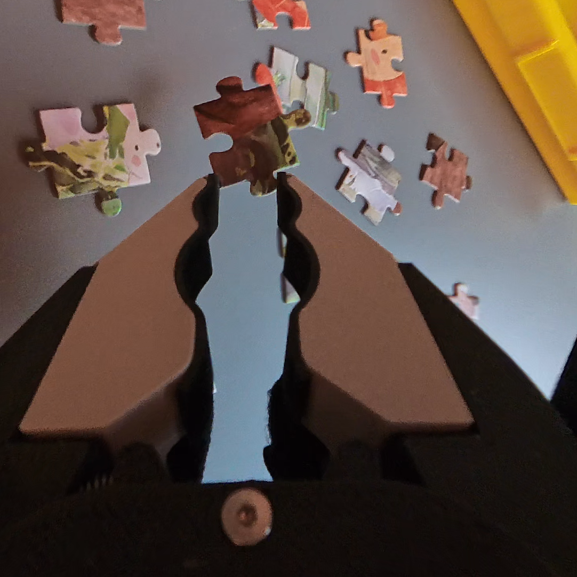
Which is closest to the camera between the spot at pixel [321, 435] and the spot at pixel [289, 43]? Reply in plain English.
Comparing the spot at pixel [321, 435] with the spot at pixel [289, 43], the nearer to the camera is the spot at pixel [321, 435].
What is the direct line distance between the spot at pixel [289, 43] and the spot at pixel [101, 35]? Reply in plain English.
Measured point to point, the spot at pixel [289, 43] and the spot at pixel [101, 35] are 8.9 cm apart.
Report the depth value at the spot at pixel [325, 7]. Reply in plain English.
The image puts the spot at pixel [325, 7] at a depth of 20.0 cm.
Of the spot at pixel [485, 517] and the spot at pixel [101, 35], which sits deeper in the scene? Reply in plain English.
Comparing the spot at pixel [485, 517] with the spot at pixel [101, 35], the object at greater depth is the spot at pixel [101, 35].
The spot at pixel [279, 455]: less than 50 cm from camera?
yes
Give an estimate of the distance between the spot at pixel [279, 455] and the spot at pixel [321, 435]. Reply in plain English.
The segment joining the spot at pixel [279, 455] and the spot at pixel [321, 435] has a length of 13.6 cm.
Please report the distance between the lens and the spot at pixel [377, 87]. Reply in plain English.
The distance between the lens and the spot at pixel [377, 87] is 22.2 cm.
